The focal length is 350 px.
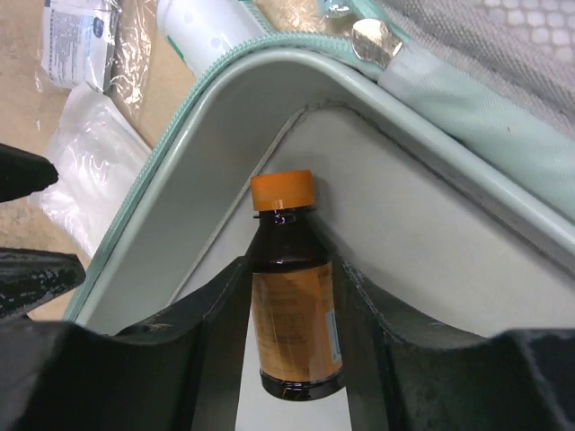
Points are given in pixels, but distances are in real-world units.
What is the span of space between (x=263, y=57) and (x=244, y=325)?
8.6 cm

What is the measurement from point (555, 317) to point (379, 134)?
11.1cm

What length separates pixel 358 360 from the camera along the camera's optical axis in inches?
3.40

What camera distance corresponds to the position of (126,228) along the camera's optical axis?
13.2 centimetres

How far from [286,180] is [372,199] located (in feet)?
0.155

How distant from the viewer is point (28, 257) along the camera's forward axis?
10.5 centimetres

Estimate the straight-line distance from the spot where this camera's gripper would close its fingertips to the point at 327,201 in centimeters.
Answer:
4.4

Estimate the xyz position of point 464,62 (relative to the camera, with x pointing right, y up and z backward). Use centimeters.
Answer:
(4.1, 3.8, -8.5)

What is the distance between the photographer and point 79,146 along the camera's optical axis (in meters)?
0.222

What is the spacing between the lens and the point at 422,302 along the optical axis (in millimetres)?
170

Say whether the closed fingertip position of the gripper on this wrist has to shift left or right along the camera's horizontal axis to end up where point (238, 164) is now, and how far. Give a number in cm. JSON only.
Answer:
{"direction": "left", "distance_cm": 2.5}

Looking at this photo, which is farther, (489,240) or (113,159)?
(113,159)

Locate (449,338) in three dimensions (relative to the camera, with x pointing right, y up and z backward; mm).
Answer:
(18, -13, -40)

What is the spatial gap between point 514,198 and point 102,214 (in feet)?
0.726

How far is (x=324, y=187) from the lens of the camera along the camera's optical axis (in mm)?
178

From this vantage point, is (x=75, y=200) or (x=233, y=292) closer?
(x=233, y=292)

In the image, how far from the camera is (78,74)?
0.219 meters

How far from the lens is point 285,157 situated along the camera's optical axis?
0.598ft

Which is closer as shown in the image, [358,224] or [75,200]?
[358,224]

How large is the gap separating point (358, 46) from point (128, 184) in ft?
0.553

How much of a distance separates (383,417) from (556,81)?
8.1cm

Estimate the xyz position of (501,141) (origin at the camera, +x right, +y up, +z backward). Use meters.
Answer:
(0.051, 0.020, -0.087)

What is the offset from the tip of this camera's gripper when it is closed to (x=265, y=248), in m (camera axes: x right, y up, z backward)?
(-0.011, 0.006, 0.000)

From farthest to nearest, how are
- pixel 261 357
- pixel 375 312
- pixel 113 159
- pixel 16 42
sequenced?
pixel 16 42 > pixel 113 159 > pixel 261 357 > pixel 375 312

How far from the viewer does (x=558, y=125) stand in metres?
0.080

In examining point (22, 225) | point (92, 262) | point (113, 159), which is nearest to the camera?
point (92, 262)

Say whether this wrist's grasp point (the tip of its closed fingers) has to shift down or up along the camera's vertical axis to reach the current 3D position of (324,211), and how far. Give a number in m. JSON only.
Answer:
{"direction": "up", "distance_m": 0.023}
